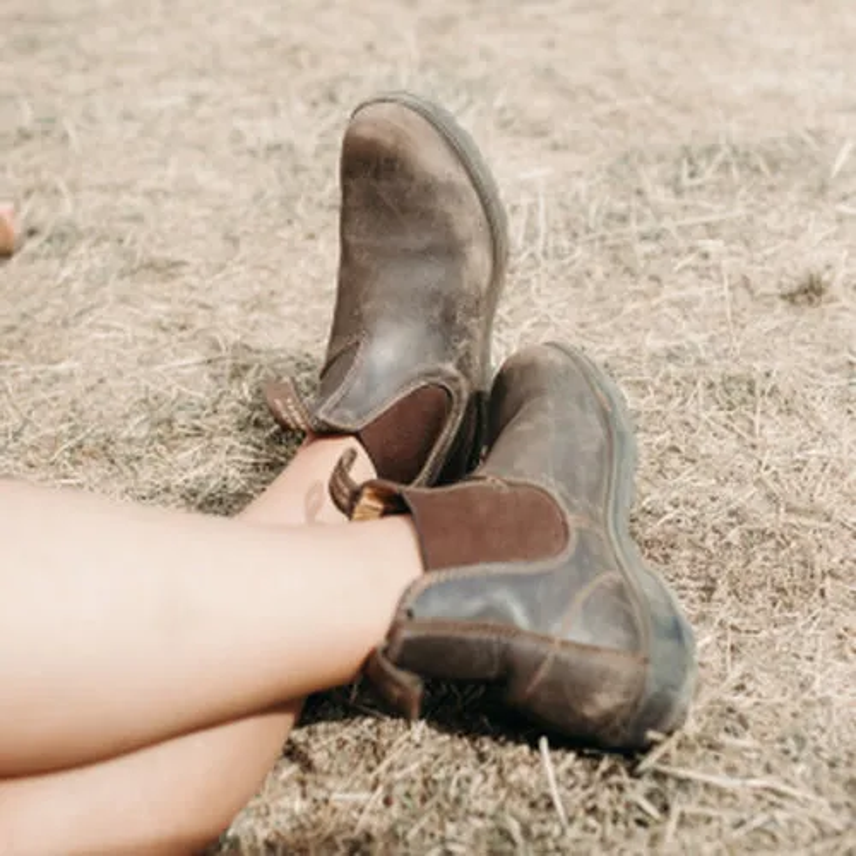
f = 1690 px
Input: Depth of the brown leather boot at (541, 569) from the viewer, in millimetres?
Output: 1042
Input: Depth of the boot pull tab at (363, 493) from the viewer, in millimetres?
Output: 1091
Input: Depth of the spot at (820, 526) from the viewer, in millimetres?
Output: 1243
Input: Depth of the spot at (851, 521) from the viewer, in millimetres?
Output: 1248
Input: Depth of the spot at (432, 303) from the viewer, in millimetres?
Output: 1311
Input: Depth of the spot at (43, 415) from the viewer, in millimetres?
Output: 1456
